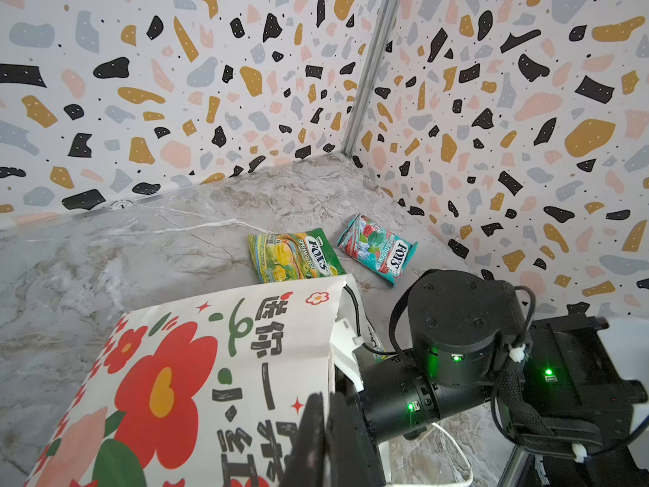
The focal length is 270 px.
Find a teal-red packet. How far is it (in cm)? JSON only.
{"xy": [377, 247], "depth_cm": 56.4}
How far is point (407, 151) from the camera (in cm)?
74.5
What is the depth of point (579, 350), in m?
0.195
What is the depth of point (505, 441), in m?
0.419
